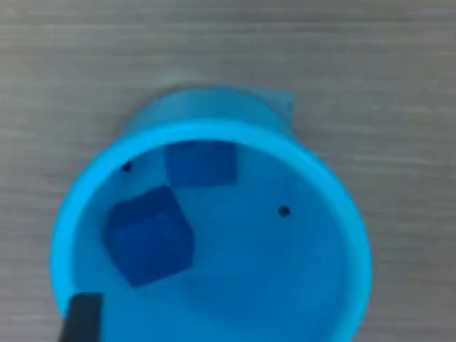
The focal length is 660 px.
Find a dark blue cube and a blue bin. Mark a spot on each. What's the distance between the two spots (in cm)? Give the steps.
Dark blue cube: at (148, 233), depth ≈ 24.8 cm
Blue bin: at (278, 272), depth ≈ 25.9 cm
Offset across the image ≈ 5.3 cm
Depth offset = 25.9 - 24.8 = 1.1 cm
Distance = √(offset across the image² + depth offset²) = √(5.3² + 1.1²) = 5.4 cm
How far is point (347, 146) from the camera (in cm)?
26.8
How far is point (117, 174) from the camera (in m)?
0.268
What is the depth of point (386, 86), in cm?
26.1
